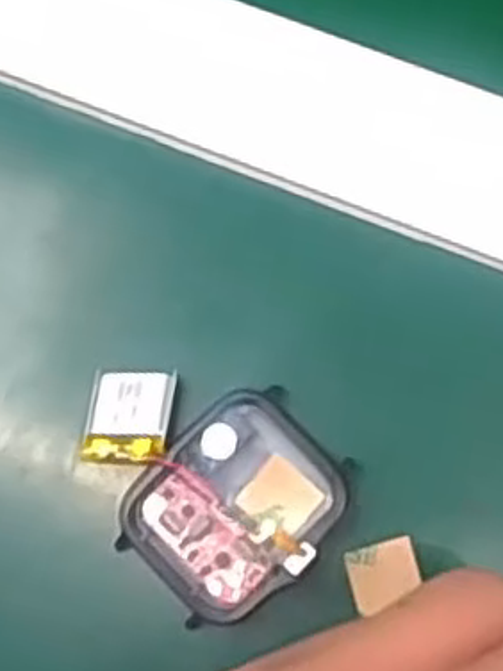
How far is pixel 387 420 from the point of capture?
759 millimetres

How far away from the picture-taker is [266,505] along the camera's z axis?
24.8cm

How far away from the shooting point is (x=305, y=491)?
24.7cm

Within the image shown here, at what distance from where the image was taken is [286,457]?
0.816 feet

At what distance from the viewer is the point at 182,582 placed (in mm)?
242

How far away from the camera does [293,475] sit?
0.248 metres

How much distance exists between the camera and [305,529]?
24.4 centimetres

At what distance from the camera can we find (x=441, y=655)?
19.5 cm
